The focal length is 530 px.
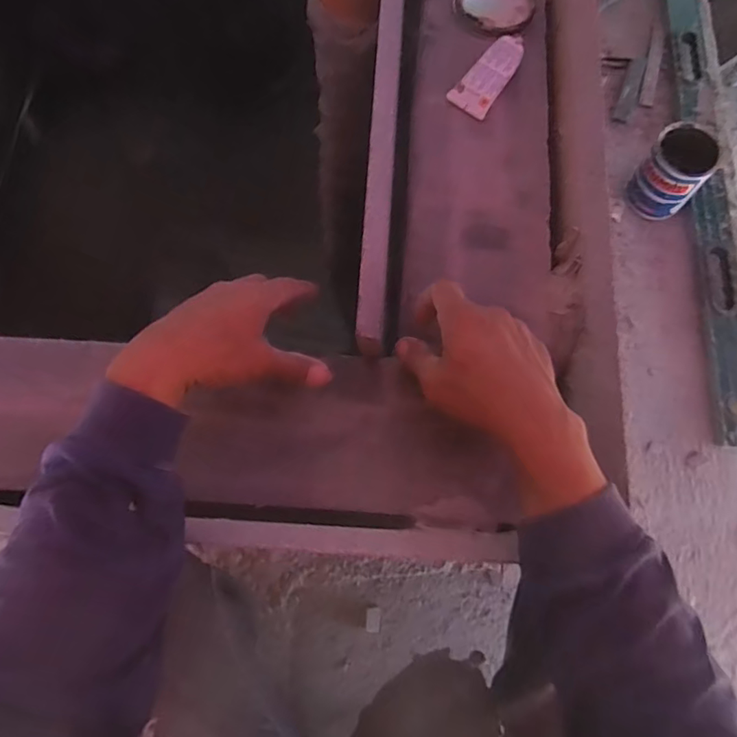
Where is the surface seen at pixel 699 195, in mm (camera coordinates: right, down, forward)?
(565, -296, 911)

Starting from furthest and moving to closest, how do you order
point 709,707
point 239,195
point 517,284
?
point 239,195, point 517,284, point 709,707

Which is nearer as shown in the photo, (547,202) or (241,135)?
(547,202)

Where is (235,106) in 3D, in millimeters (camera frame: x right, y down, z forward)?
(-434, -859, 1746)

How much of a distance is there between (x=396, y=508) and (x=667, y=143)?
0.754 m

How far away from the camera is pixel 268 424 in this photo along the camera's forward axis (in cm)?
47.0

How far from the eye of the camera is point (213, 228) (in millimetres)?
1934

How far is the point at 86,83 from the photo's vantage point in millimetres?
1629

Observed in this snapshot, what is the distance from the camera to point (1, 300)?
1.650 m

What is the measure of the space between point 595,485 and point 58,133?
1.887m

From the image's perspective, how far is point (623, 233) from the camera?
92.8 centimetres

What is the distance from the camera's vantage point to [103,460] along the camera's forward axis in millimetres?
326

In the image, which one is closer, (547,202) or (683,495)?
(547,202)

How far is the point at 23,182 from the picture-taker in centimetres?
160.2

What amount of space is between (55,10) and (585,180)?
1.689 metres

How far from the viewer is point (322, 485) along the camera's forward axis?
1.514ft

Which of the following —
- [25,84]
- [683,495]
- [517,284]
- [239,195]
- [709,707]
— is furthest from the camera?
[239,195]

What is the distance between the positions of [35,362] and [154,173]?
1545 millimetres

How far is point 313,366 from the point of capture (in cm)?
43.9

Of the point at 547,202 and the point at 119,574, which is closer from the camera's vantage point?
the point at 119,574

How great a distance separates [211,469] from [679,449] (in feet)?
2.310

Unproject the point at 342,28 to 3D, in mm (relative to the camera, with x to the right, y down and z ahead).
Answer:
(-34, -448, 703)

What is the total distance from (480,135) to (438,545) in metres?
0.407
